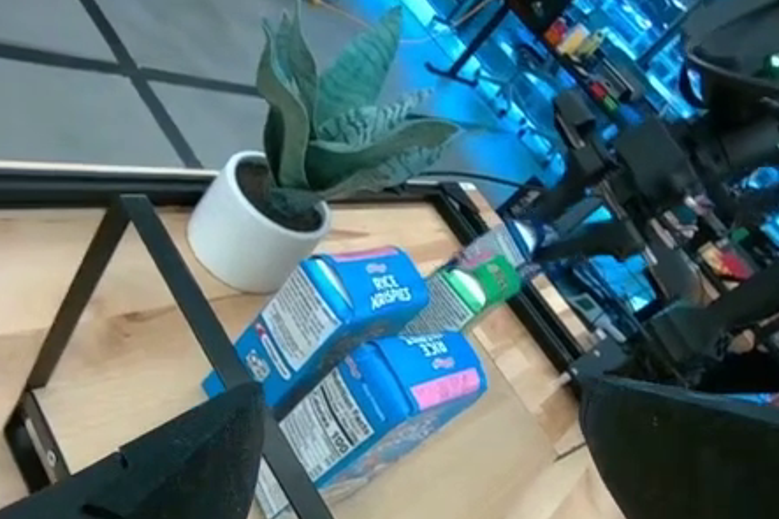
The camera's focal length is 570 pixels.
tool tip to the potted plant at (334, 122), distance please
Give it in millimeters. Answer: About 355 millimeters
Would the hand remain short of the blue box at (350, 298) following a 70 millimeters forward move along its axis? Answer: Yes
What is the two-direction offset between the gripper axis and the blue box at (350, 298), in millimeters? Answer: 19 millimeters left, 32 millimeters down
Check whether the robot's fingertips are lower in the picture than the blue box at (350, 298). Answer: Yes
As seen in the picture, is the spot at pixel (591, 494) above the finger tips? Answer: No
